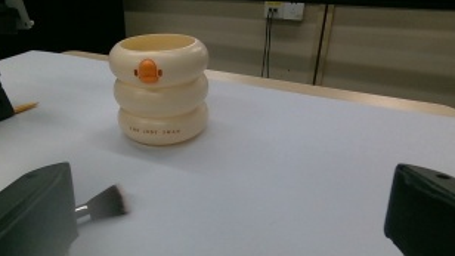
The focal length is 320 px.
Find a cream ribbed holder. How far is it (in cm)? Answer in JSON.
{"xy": [158, 61], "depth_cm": 29.4}
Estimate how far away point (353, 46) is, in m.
1.43
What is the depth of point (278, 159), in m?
0.32
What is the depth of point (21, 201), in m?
0.07
